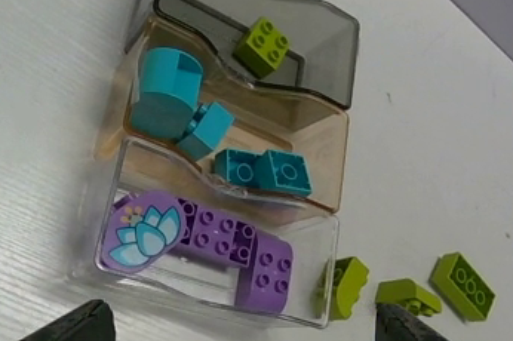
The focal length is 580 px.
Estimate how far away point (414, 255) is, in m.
0.54
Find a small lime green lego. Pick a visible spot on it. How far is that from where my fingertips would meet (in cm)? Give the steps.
Where the fingertips would meet: at (242, 315), depth ≈ 14.9 cm
Small lime green lego: at (467, 292), depth ≈ 53.8 cm
Forward = object depth - fingertip depth = 53.8 - 14.9 = 38.9 cm
Right of the fingertips ≈ 19.5 cm
Down from the fingertips ≈ 2.3 cm
Straight-line distance = √(forward² + right² + down²) = √(38.9² + 19.5² + 2.3²) = 43.6 cm
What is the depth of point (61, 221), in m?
0.36
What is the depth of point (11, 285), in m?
0.34
